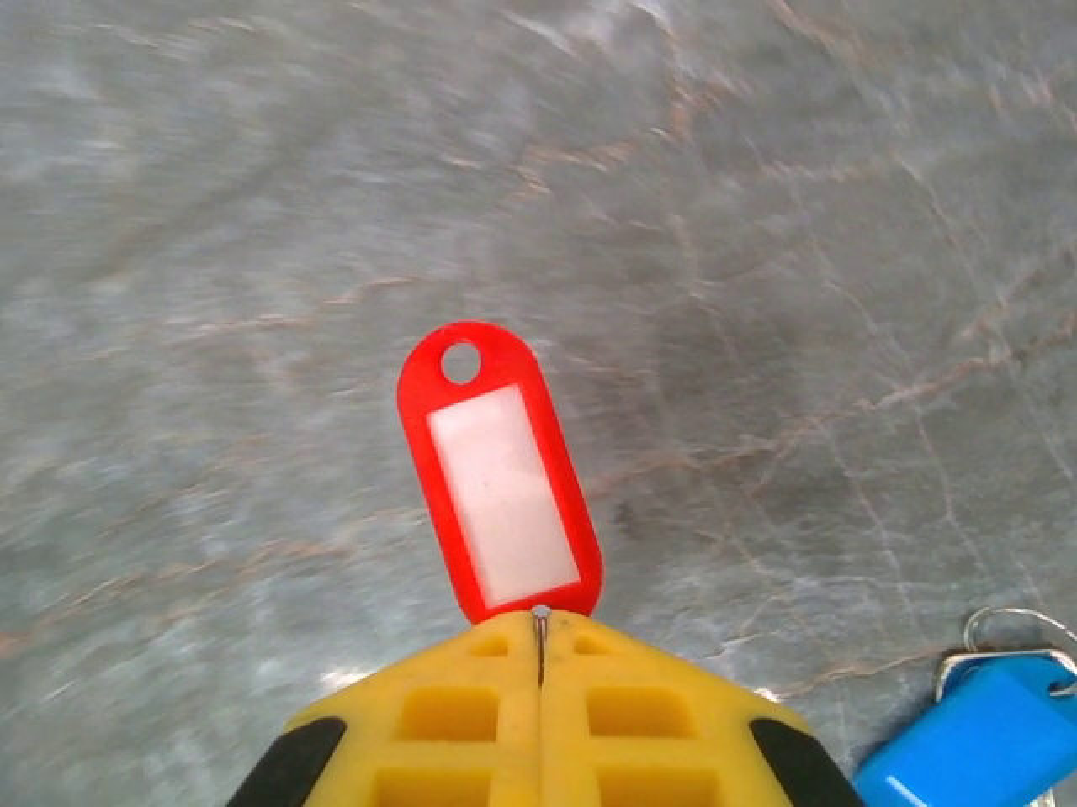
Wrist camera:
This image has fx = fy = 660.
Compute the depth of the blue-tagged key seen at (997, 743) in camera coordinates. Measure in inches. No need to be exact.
Around 5 inches
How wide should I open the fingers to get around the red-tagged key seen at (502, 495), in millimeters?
Around 22 millimeters
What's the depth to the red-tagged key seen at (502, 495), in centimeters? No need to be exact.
Around 10 centimeters
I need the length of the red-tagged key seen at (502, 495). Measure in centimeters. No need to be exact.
Around 4 centimeters
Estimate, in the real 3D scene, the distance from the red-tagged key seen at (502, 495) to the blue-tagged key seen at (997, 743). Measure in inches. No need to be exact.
Around 4 inches
